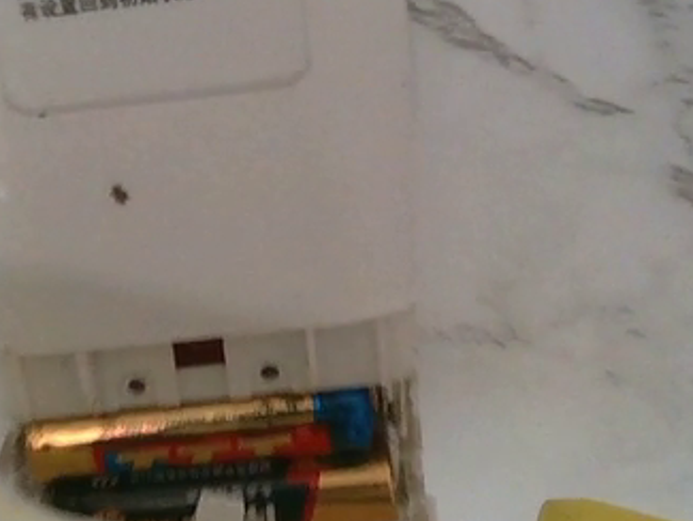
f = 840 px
Depth of the marble table at (664, 16) from the viewer (inches)? The marble table at (664, 16) is at a depth of 4.1 inches.
Check: the remote control at (173, 124) nearer than 2 inches to camera? Reply YES or NO. NO
does point (224, 244) sit closer to the lens than point (613, 421) does
Reply YES or NO. YES
Along the viewing direction, how far away is point (92, 73) (inches)? The distance between the camera and point (92, 73) comes out to 3.2 inches.
